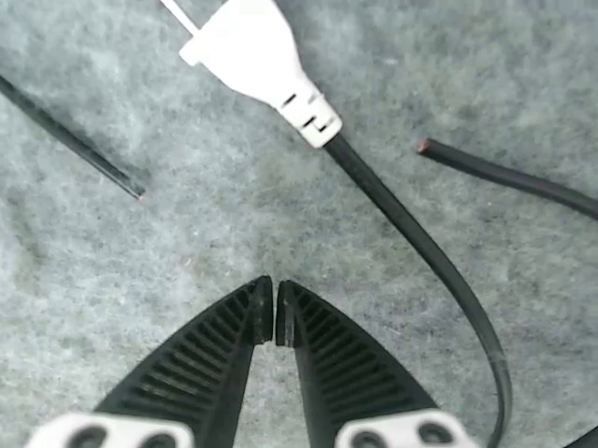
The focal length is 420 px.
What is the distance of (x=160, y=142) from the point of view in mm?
110

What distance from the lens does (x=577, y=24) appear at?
98mm

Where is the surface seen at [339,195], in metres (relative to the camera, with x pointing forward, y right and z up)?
(0.115, 0.009, 0.008)

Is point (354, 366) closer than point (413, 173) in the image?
Yes

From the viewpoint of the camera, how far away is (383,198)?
11.3 cm

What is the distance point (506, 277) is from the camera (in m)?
0.123

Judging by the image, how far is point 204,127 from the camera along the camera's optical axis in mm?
109

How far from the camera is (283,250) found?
121mm

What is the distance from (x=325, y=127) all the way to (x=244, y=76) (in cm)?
2.3

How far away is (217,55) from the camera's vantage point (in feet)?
0.300

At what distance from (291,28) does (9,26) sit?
69 millimetres

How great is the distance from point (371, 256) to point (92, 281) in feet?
0.269

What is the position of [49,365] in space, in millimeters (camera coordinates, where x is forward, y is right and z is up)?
(136, -83, -45)

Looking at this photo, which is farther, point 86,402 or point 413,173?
point 86,402

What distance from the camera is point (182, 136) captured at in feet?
0.359

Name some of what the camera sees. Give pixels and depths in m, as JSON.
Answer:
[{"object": "grey carpet", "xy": [113, 281], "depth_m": 0.125}, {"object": "white plug", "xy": [257, 56], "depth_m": 0.093}]

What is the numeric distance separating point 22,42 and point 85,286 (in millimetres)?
67

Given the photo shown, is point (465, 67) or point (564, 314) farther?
point (564, 314)
